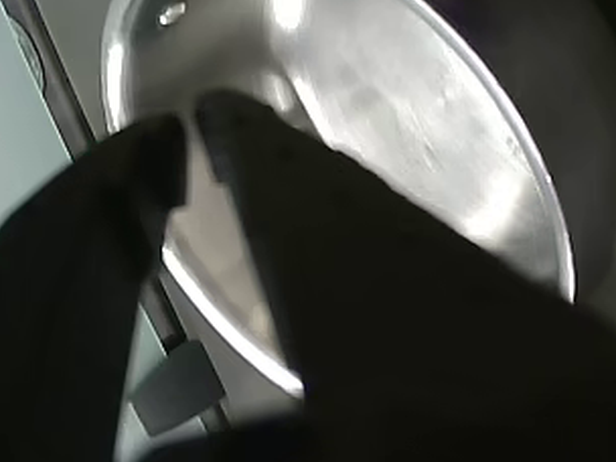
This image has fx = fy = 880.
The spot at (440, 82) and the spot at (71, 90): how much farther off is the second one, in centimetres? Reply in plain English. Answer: The spot at (71, 90) is farther by 19.3 cm.
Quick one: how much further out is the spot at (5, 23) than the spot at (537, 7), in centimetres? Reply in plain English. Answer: About 29.8 cm.
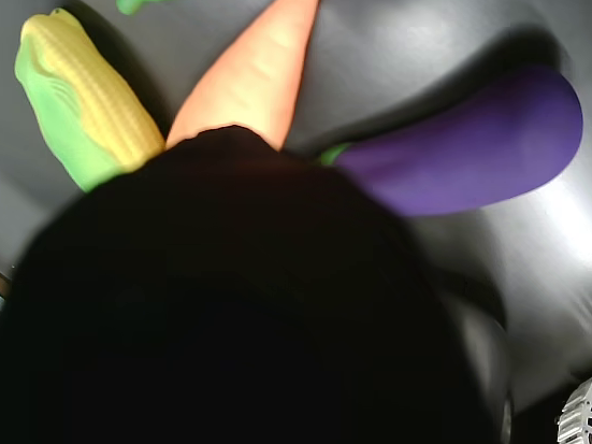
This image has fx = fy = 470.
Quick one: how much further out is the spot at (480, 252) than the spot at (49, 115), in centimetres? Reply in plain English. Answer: About 6.2 cm.
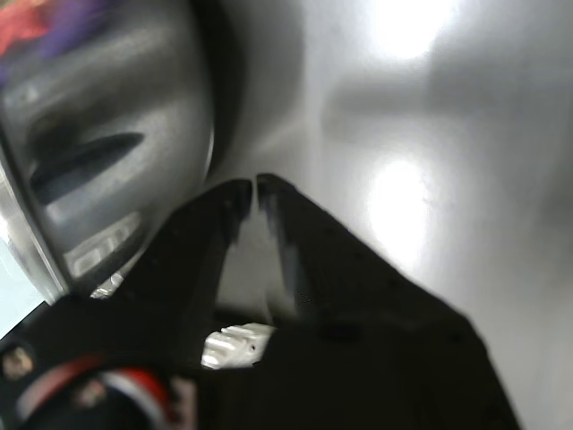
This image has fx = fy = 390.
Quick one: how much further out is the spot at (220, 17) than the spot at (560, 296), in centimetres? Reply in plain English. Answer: About 2.6 cm.
